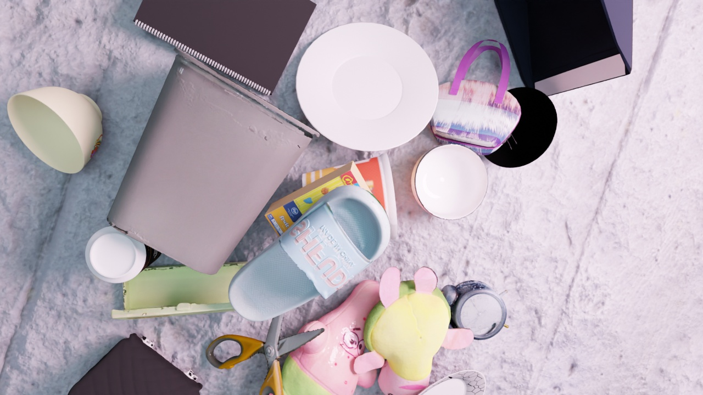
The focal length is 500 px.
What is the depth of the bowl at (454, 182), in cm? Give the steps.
Endpoints: (411, 182), (488, 182)
Real size ≈ 11.7 cm
Apparent size = 488 - 411 = 77 px
Distance from the camera = focal length * real size / apparent size = 500 * 11.7 / 77 = 76.0 cm
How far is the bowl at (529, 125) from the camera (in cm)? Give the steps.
Endpoints: (537, 89), (509, 167)
Real size ≈ 12.7 cm
Apparent size = sqrt((537 - 509)^2 + (167 - 89)^2) = 83 px
Distance from the camera = focal length * real size / apparent size = 500 * 12.7 / 83 = 76.5 cm
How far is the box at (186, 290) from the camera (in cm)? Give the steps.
Endpoints: (111, 312), (230, 304)
Real size ≈ 17.2 cm
Apparent size = sqrt((230 - 111)^2 + (312 - 304)^2) = 119 px
Distance from the camera = focal length * real size / apparent size = 500 * 17.2 / 119 = 72.3 cm
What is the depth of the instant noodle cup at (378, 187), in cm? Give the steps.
Endpoints: (301, 184), (394, 184)
Real size ≈ 13.2 cm
Apparent size = 394 - 301 = 93 px
Distance from the camera = focal length * real size / apparent size = 500 * 13.2 / 93 = 71.0 cm
